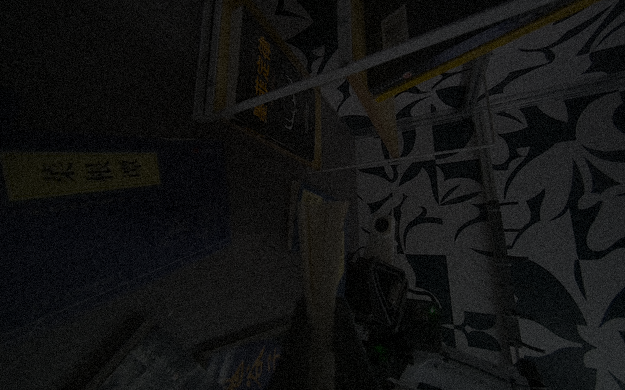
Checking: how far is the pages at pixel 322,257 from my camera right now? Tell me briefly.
It's about 0.078 m away.

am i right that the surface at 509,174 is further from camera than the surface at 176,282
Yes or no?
Yes

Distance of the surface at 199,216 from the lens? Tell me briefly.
Approximately 0.266 m.

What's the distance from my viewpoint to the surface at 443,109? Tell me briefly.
0.795 m.

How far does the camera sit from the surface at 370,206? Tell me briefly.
The surface at 370,206 sits about 0.916 m away.

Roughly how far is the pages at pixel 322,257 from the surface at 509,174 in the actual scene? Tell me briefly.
That's roughly 0.902 m.

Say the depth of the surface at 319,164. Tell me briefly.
It's 0.509 m away.

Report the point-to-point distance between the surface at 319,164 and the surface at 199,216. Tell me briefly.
Just about 0.299 m.

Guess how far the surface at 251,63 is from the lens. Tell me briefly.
Estimated at 0.294 m.

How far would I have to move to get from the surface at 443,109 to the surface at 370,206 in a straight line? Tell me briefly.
Roughly 0.434 m in a straight line.

